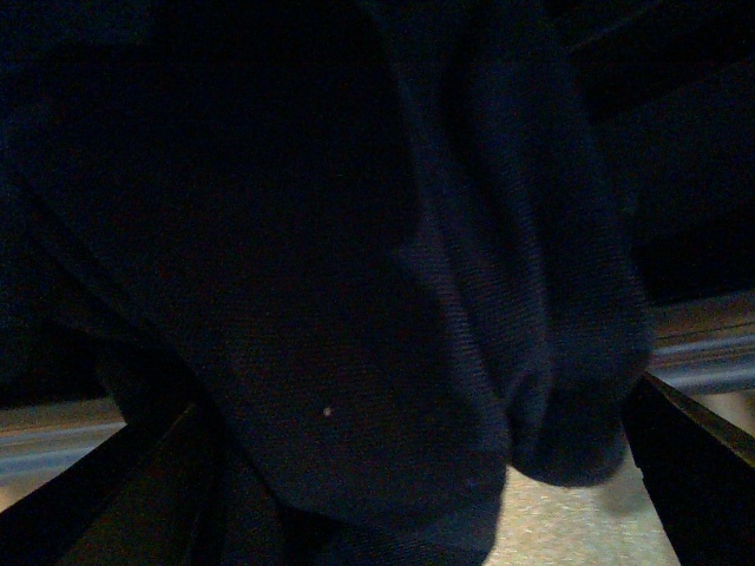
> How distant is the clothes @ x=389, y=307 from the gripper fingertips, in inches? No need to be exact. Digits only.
1
